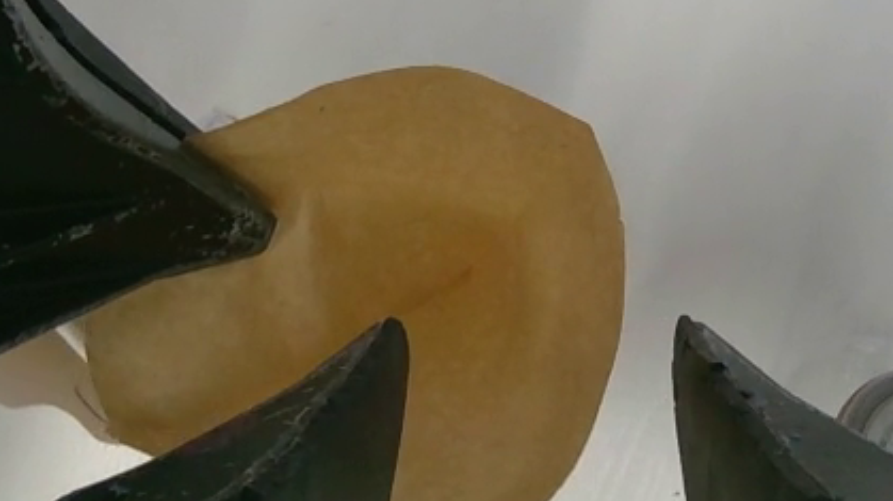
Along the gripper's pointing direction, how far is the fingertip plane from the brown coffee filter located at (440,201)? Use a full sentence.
In the gripper's forward direction, the gap from the tips to the brown coffee filter located at (440,201) measures 3.6 cm.
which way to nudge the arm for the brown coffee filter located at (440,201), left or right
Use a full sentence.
Horizontally, the brown coffee filter located at (440,201) is offset from the gripper to the left.
